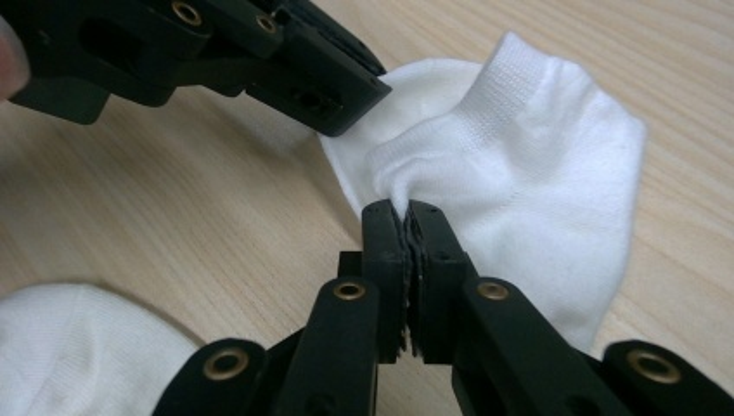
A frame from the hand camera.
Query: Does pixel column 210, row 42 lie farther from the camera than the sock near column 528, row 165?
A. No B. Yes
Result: A. No
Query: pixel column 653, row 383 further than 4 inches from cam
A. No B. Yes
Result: A. No
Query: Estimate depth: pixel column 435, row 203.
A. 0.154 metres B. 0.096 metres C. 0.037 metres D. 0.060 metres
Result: B. 0.096 metres
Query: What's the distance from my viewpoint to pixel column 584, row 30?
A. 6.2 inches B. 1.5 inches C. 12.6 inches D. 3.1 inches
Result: A. 6.2 inches
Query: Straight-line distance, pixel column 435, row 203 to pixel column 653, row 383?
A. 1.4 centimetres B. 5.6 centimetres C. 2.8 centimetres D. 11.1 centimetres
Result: B. 5.6 centimetres
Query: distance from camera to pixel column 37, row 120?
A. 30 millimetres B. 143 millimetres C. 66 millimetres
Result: B. 143 millimetres
